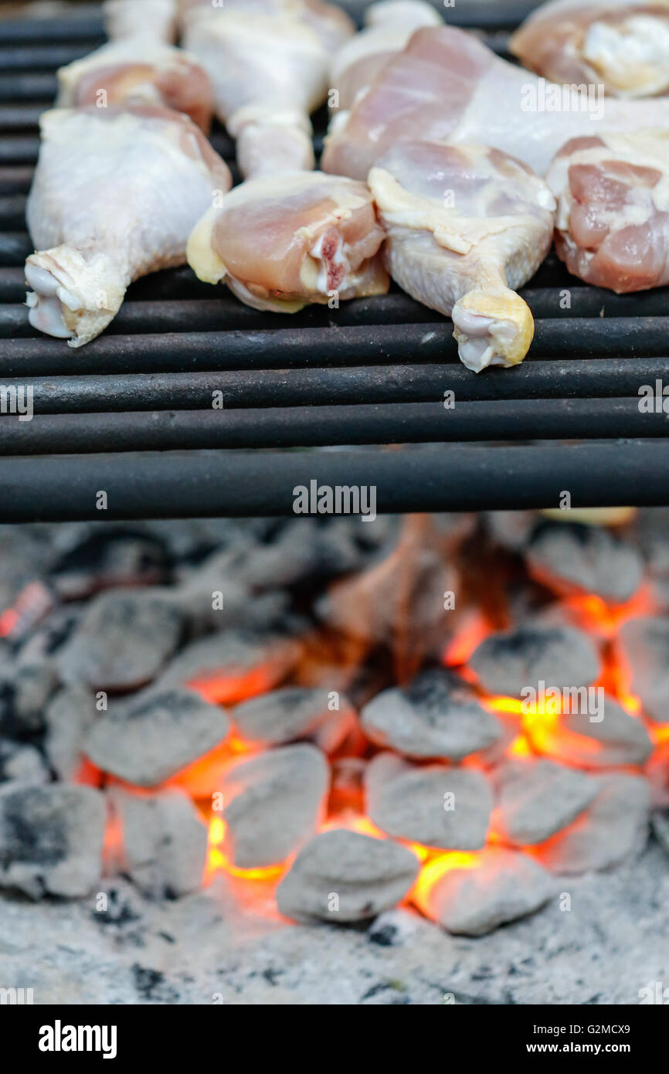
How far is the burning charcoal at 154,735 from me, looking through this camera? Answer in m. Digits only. 0.50
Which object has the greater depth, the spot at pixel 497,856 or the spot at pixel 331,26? spot at pixel 331,26
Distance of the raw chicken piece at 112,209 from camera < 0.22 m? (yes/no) No
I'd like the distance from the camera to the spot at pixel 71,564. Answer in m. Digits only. 0.59
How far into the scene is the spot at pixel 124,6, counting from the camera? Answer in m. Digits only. 0.57
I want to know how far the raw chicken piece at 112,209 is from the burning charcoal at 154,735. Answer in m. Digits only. 0.21
